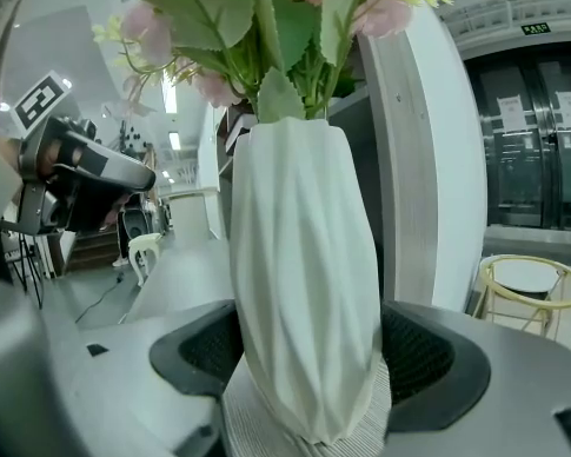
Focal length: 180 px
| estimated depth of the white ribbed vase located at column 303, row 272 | 6.2 cm. |
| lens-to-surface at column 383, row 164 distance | 12.5 cm. |
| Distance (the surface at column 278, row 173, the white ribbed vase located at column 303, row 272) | 3.7 cm. |
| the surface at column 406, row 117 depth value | 13.3 cm. |
